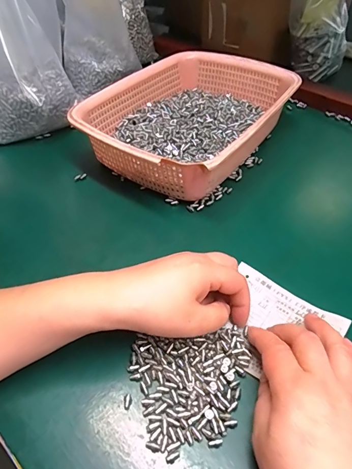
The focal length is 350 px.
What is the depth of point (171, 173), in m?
0.454
